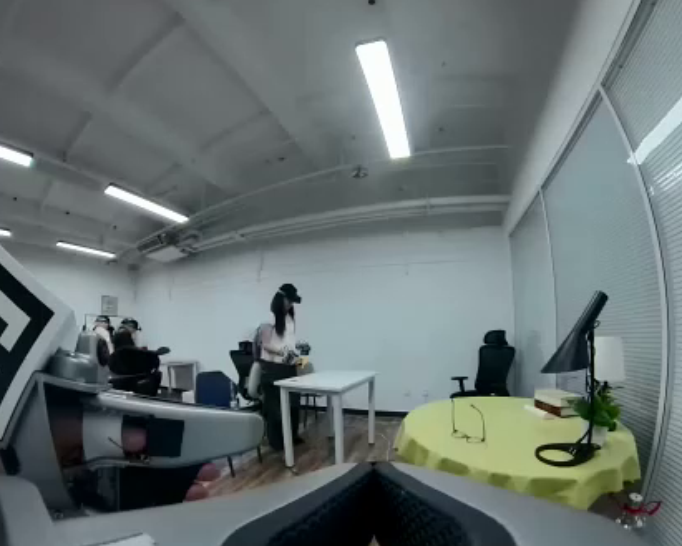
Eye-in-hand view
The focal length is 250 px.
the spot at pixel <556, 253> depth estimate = 153 centimetres
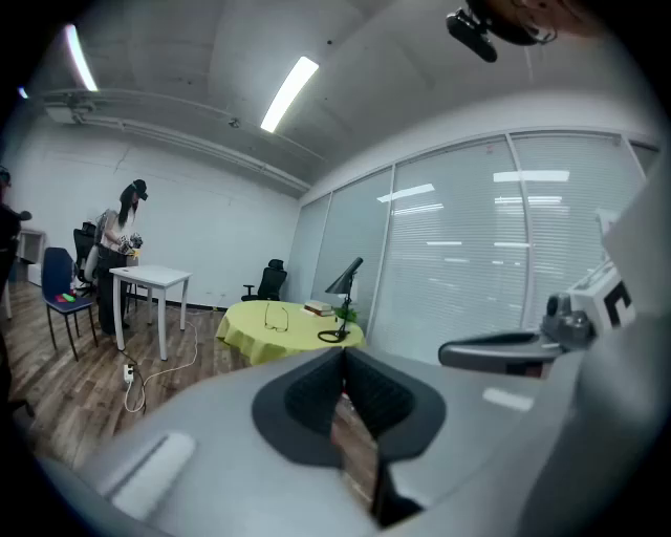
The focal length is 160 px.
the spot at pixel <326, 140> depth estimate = 260 centimetres
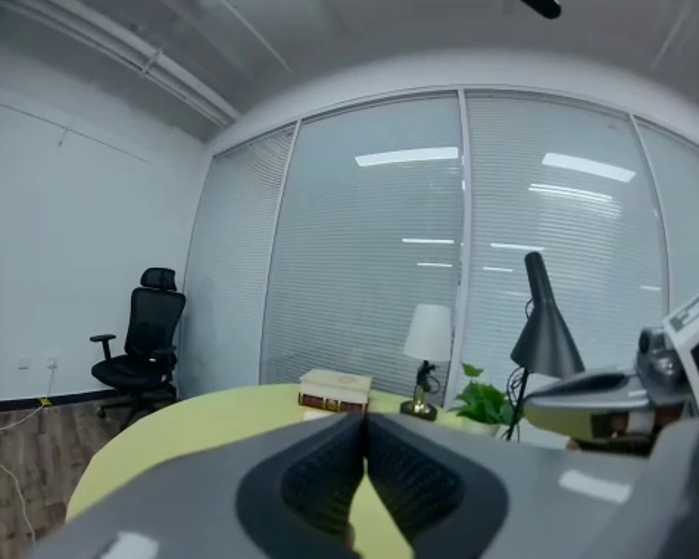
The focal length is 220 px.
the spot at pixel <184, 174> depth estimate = 183 centimetres
